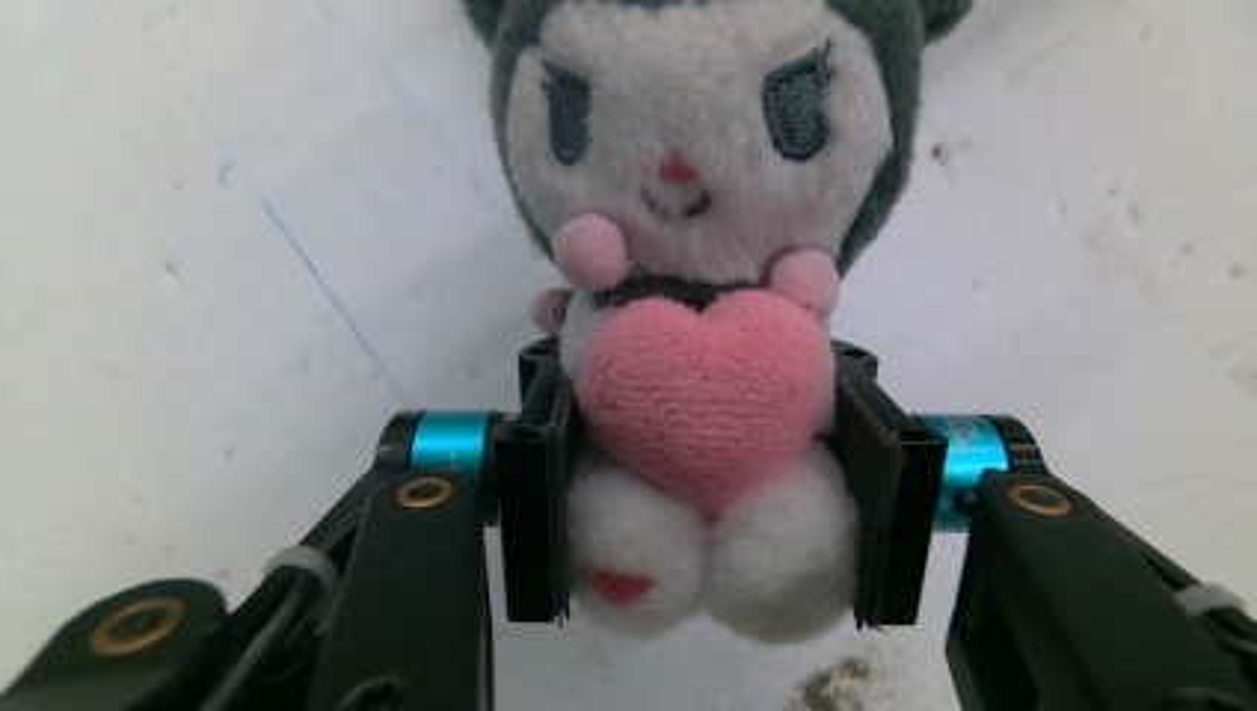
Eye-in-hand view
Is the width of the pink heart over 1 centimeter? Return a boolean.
true
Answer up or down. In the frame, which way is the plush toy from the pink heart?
up
